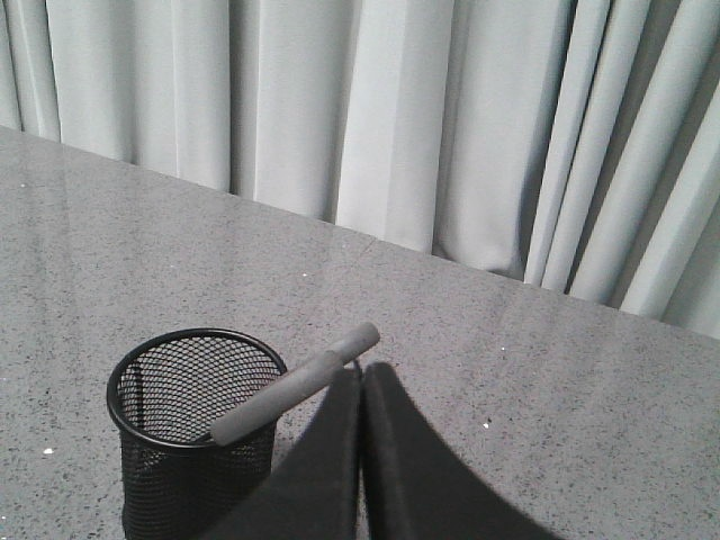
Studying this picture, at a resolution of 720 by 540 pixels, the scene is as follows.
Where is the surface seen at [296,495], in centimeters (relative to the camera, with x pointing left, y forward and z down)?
(0.8, 6.9, 3.0)

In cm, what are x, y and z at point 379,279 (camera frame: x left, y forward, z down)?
(-1.7, 61.4, 2.4)

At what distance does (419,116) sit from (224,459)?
0.450 metres

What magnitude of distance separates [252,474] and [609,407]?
1.077 ft

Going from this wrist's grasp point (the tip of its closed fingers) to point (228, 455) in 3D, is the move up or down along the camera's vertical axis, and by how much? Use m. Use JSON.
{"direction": "down", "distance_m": 0.065}

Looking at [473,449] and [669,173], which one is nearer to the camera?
[473,449]

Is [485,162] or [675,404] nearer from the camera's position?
[675,404]

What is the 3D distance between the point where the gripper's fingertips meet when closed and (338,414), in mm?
28

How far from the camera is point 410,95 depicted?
1.978ft

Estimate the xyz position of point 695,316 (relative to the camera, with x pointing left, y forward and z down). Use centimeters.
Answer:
(-37.3, 62.6, 6.6)

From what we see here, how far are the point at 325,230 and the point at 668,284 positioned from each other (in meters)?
0.400

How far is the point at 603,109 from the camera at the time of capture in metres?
0.546

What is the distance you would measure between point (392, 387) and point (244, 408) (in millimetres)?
137

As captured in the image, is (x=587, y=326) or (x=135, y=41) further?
(x=135, y=41)

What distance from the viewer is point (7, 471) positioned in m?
0.329

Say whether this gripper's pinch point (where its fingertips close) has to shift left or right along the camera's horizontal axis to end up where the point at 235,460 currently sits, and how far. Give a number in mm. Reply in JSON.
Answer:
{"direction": "left", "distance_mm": 65}

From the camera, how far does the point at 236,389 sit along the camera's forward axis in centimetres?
33.6

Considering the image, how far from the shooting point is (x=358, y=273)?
2.023 feet

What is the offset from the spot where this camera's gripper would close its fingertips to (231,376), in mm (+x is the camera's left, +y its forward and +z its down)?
(81, 216, 40)

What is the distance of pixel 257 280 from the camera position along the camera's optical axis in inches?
22.45

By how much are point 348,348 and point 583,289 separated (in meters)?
0.484

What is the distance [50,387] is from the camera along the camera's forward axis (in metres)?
0.395

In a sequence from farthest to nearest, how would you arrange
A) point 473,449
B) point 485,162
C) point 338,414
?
point 485,162 > point 473,449 > point 338,414

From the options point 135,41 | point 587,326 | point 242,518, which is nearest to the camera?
point 242,518

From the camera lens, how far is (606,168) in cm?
58.6

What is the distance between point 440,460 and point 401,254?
23.51 inches

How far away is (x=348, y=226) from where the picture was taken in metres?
0.730
